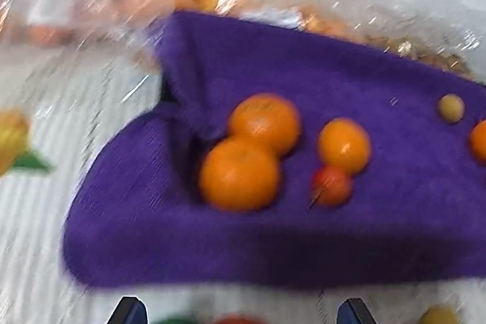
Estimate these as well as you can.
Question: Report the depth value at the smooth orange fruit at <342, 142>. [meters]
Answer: 0.223 meters

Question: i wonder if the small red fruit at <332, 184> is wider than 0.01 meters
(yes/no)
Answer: yes

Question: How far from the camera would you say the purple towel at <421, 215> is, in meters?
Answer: 0.237 meters

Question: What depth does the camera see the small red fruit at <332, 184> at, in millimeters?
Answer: 209 millimeters

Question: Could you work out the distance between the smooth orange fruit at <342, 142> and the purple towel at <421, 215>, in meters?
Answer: 0.076 meters

